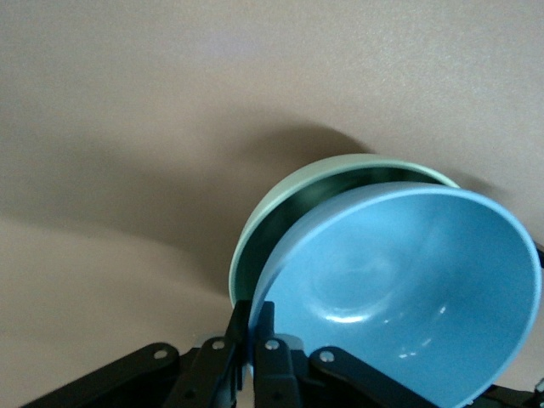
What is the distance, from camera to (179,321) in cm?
24.8

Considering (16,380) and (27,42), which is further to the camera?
(16,380)

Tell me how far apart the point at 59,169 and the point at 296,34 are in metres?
0.150

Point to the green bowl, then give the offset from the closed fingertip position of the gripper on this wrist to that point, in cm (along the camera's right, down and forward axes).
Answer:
[280,199], offset (1.3, -6.6, 0.0)

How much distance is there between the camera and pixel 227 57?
0.544 feet

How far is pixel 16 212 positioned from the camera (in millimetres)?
197

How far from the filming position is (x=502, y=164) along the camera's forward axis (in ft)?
0.671

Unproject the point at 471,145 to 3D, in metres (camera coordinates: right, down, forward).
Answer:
(0.119, -0.037, 0.197)

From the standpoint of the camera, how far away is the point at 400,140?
19.3cm

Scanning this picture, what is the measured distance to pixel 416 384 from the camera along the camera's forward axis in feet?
0.567

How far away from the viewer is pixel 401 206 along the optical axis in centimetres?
16.4

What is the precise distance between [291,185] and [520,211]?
16.9 cm

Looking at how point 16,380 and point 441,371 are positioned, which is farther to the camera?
point 16,380

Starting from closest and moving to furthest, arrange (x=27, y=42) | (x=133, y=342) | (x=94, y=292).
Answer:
(x=27, y=42)
(x=94, y=292)
(x=133, y=342)

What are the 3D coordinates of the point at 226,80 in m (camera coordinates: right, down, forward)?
(-0.025, -0.066, 0.171)

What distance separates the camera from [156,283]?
229 mm

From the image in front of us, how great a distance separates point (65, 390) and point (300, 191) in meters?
0.139
